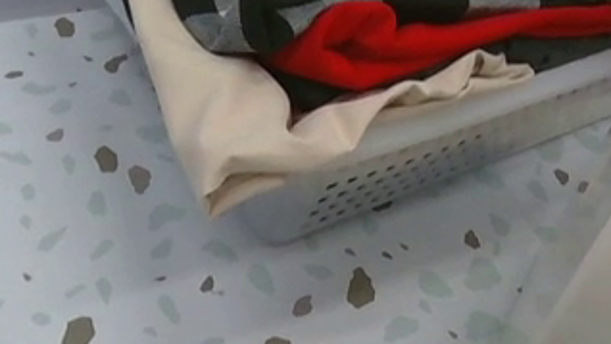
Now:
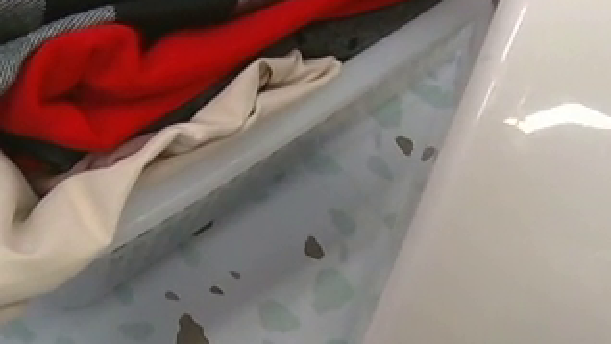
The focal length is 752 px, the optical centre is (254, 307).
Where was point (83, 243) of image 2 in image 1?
[334, 144]
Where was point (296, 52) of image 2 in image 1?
[503, 55]
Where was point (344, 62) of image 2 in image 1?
[537, 72]
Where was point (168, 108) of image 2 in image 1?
[407, 70]
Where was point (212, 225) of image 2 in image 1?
[390, 207]
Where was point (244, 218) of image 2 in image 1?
[417, 206]
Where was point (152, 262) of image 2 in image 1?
[338, 224]
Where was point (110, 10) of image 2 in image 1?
out of view
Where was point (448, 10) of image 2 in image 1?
out of view
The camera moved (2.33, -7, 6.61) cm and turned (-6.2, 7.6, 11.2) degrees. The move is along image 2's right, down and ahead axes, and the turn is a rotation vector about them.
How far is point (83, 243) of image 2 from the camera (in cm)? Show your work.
Match in image 1: (334, 144)
Lens distortion: small
Corrected for the turn = (334, 144) rotated by (6.2, -7.6, -11.2) degrees = (193, 54)
Shift in y = 54 - 243 = -189 px
Pixels from centre = 54 - 307 = -253 px
Depth = (focal length * move down - pixels from centre * move ahead) / shift = (752 * (-7) - (-253) * 6.61) / (-189) = (-5264 - (-1672.33)) / (-189) = -3591.67 / (-189) = 19.0 cm
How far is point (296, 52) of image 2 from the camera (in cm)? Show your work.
Match in image 1: (503, 55)
Lens distortion: small
Corrected for the turn = (503, 55) rotated by (6.2, -7.6, -11.2) degrees = (344, -65)
Shift in y = -65 - 52 = -117 px
Pixels from centre = -65 - 307 = -372 px
Depth = (focal length * move down - pixels from centre * move ahead) / shift = (752 * (-7) - (-372) * 6.61) / (-117) = (-5264 - (-2458.92)) / (-117) = -2805.08 / (-117) = 24.0 cm
